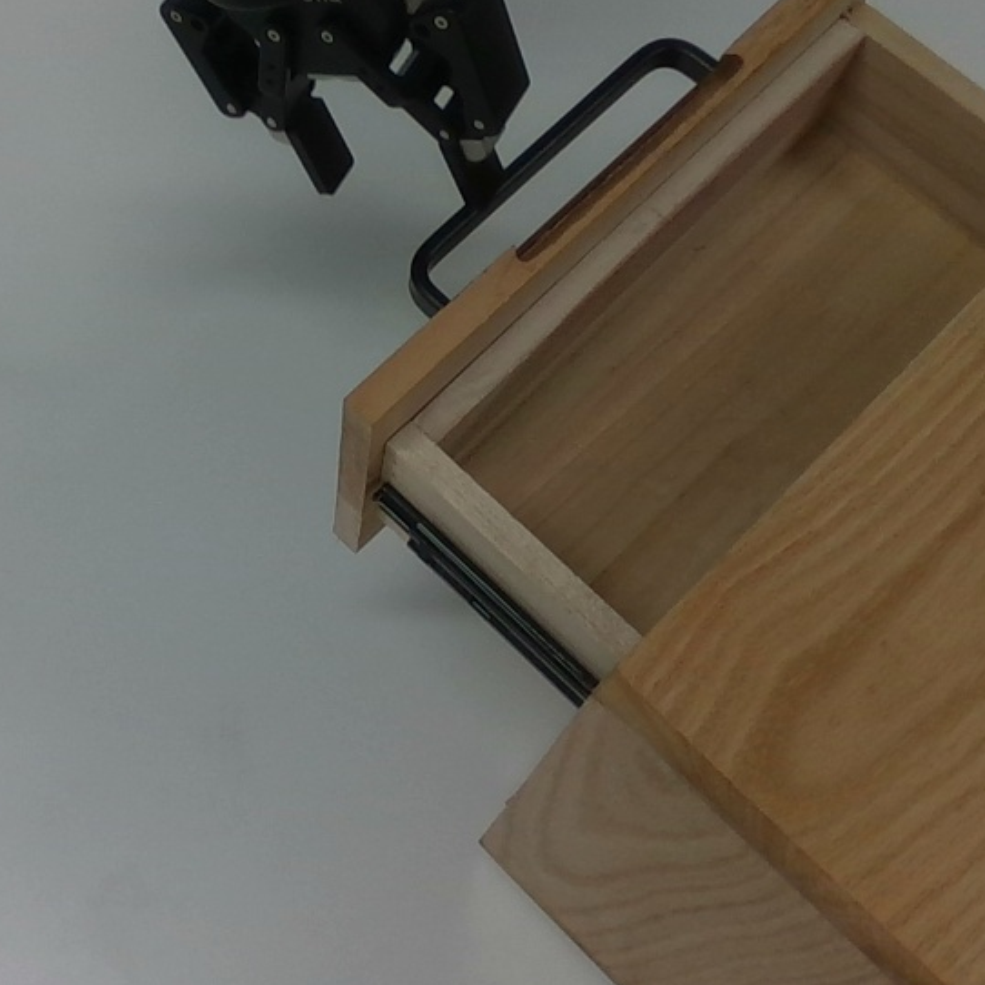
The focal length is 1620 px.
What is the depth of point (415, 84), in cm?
59.3
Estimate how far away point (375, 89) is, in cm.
59.6
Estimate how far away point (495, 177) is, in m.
0.623
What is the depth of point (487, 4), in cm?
56.5
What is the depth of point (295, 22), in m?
0.600
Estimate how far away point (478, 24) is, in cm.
56.2
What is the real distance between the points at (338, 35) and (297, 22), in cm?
2.5
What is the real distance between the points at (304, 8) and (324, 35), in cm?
1.5
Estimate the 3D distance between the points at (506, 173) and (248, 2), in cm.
12.9
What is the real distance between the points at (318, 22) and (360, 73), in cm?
2.4
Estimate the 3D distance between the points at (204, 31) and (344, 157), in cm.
8.7
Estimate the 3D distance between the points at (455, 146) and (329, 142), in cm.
8.0
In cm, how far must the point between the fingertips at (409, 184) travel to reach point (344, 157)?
3.7
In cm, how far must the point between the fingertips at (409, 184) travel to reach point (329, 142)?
4.0
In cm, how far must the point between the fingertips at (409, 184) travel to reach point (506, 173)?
5.0
